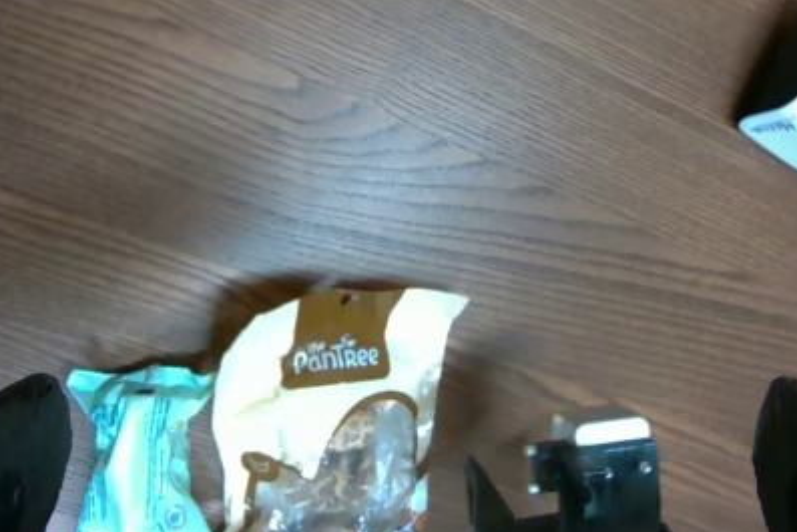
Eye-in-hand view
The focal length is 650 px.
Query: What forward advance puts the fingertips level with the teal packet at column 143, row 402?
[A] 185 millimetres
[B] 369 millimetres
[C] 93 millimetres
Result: [A] 185 millimetres
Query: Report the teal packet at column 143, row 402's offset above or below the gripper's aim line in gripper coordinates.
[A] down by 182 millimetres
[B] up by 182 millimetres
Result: [A] down by 182 millimetres
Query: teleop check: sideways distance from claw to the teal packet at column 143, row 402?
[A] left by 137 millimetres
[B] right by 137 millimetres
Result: [A] left by 137 millimetres
